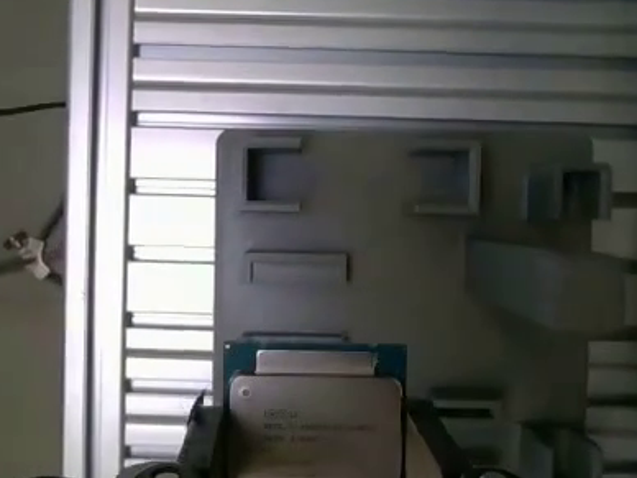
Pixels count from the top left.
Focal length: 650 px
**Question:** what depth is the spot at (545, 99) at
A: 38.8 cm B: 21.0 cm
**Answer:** A: 38.8 cm

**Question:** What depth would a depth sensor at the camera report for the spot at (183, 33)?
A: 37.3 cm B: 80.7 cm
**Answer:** A: 37.3 cm

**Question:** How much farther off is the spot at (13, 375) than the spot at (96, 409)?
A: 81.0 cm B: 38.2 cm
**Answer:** A: 81.0 cm

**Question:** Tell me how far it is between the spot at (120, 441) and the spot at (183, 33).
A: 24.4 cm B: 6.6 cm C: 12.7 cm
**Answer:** A: 24.4 cm

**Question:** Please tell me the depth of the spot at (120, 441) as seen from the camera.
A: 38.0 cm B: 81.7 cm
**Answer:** A: 38.0 cm

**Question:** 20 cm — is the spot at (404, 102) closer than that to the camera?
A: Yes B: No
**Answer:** B: No

